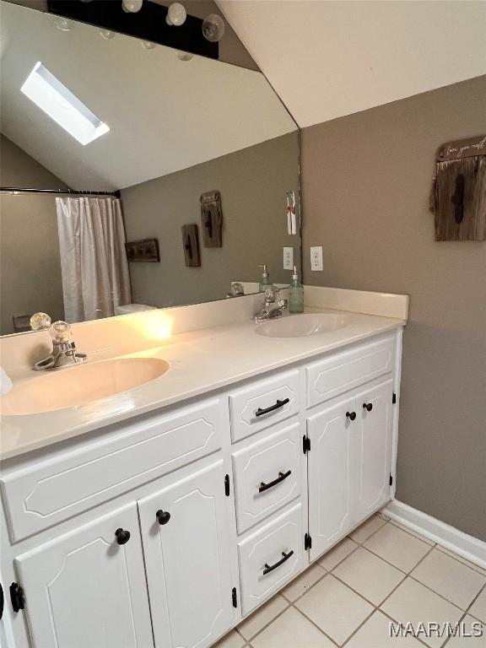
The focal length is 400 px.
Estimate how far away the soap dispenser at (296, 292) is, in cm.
190.3
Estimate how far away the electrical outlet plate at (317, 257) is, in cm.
193.1
